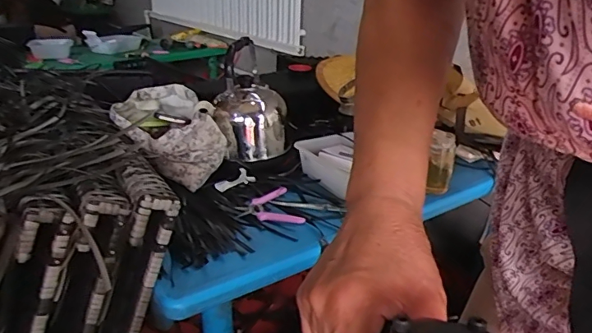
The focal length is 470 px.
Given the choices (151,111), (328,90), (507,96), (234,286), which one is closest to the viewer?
(507,96)

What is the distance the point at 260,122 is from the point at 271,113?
35 mm

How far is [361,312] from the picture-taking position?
0.248m

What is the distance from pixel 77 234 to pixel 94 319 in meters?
0.159

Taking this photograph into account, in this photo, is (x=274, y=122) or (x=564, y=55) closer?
(x=564, y=55)

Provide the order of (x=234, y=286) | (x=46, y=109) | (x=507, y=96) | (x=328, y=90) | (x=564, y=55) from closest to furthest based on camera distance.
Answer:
1. (x=564, y=55)
2. (x=507, y=96)
3. (x=234, y=286)
4. (x=46, y=109)
5. (x=328, y=90)

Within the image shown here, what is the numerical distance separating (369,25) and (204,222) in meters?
0.685

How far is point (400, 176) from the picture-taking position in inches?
11.90

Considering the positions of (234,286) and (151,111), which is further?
(151,111)

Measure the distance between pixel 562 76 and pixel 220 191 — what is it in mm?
984

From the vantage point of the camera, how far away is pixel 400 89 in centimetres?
32.5

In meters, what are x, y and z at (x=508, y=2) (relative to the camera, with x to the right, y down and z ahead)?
(0.075, -0.058, 0.164)

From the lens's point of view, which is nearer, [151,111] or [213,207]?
[213,207]

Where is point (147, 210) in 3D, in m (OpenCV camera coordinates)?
(-0.230, 0.069, 0.728)

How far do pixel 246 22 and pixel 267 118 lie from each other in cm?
171.3

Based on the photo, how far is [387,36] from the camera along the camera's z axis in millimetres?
345

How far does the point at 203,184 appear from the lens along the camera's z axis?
1.087m

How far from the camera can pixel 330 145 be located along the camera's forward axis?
121.9cm

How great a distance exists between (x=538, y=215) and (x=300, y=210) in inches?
29.69

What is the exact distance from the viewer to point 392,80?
33.1cm

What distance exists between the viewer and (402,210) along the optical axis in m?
0.291

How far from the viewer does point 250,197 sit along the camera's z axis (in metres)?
1.080

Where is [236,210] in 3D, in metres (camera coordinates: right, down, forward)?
(-0.130, 0.096, 1.030)
